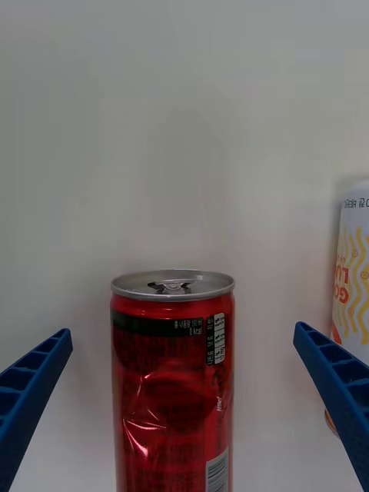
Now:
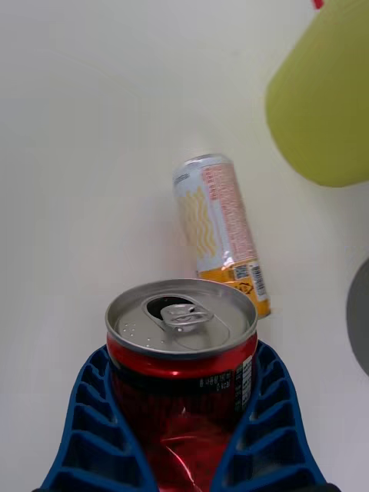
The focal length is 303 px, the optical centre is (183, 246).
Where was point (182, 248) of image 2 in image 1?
[314, 295]
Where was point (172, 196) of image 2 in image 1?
[325, 212]
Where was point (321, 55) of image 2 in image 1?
out of view
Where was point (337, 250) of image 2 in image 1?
out of view
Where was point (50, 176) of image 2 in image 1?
[156, 138]
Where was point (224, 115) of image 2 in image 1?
out of view
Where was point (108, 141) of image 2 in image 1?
[256, 100]
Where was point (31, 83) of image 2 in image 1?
out of view
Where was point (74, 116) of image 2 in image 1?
[216, 42]
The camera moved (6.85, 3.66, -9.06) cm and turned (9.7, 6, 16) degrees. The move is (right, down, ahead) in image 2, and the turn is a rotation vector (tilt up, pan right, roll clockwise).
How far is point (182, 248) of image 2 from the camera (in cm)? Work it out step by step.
In image 1: (314, 295)
Lens distortion: small
With the camera's turn undone = (314, 295) rotated by (-9.7, -6, -16) degrees = (297, 312)
Shift in x = 297 - 182 = 115 px
Pixels from centre = 297 - 183 = 114 px
Depth = (focal length * move right - pixels from centre * move ahead) / shift = (303 * 6.85 - 114 * (-9.06)) / 115 = (2075.55 - (-1032.84)) / 115 = 3108.39 / 115 = 27.0 cm
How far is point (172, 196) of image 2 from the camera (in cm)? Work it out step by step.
In image 1: (325, 212)
Lens distortion: small
With the camera's turn undone = (325, 212) rotated by (-9.7, -6, -16) degrees = (280, 232)
Shift in x = 280 - 172 = 108 px
Pixels from centre = 280 - 183 = 97 px
Depth = (focal length * move right - pixels from centre * move ahead) / shift = (303 * 6.85 - 97 * (-9.06)) / 108 = (2075.55 - (-878.82)) / 108 = 2954.37 / 108 = 27.4 cm
